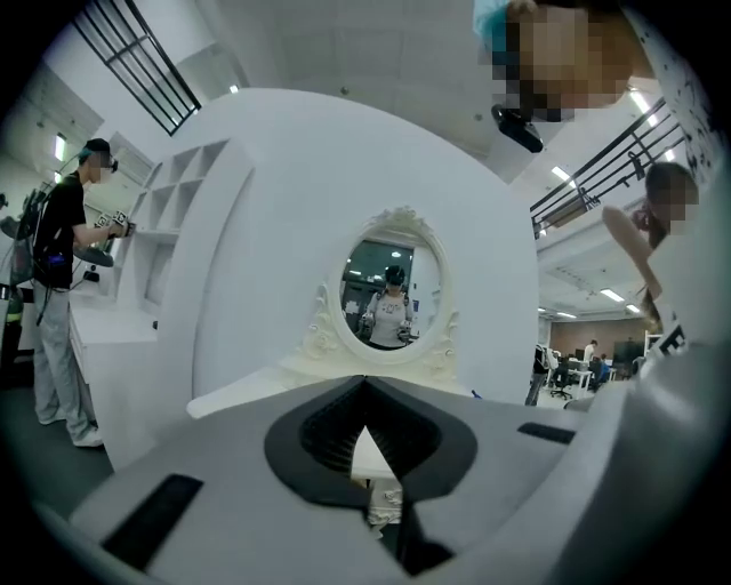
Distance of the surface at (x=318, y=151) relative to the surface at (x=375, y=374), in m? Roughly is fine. Around 1.28 meters, point to point.
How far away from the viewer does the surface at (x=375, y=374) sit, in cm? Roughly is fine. 67 centimeters or so.
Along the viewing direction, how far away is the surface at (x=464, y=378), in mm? Around 686 millimeters.
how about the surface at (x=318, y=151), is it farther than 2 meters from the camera no
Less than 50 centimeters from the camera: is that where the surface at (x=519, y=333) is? no
